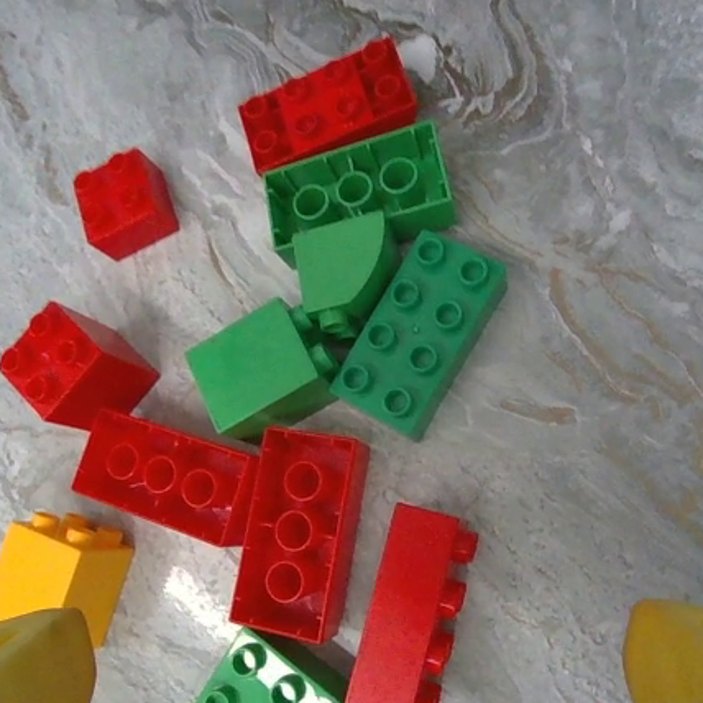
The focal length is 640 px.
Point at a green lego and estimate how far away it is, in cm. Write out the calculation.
Position in the image: (409, 352)
Opposite edges: (373, 415), (469, 248)
Apparent size = √((469 − 373)² + (415 − 248)²) = 193 px
True size ≈ 6.3 cm
Distance = focal length × true size / apparent size = 640 × 6.3 / 193 = 20.9 cm
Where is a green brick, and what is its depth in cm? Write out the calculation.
Position in the image: (391, 173)
Opposite edges: (272, 227), (445, 171)
Apparent size = √((445 − 272)² + (227 − 171)²) = 182 px
True size ≈ 6.4 cm
Distance = focal length × true size / apparent size = 640 × 6.4 / 182 = 22.5 cm
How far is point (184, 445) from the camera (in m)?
0.22
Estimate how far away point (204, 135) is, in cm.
27.1
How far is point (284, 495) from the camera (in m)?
0.21
